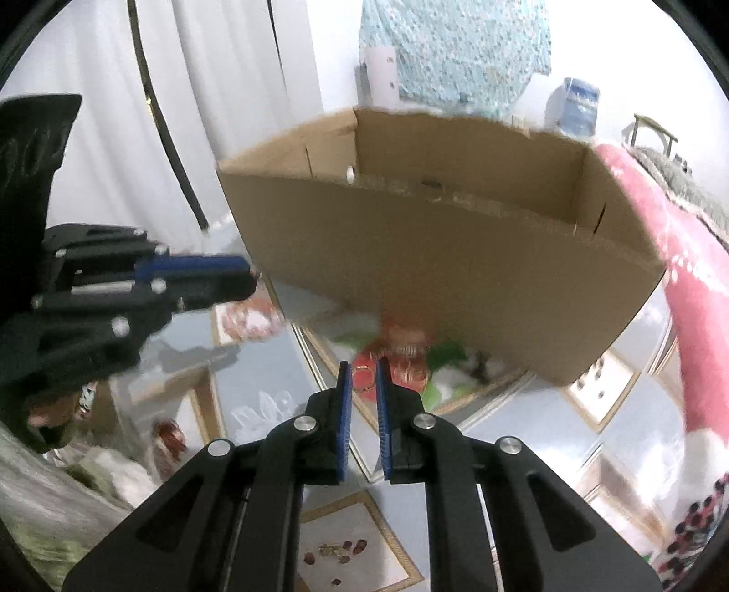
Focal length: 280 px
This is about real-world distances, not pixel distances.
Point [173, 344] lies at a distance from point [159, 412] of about 6.9 cm.
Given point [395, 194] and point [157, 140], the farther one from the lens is point [157, 140].
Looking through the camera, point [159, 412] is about 17.1 cm away.
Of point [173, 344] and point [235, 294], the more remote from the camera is point [173, 344].
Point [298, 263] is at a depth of 21.8 cm.
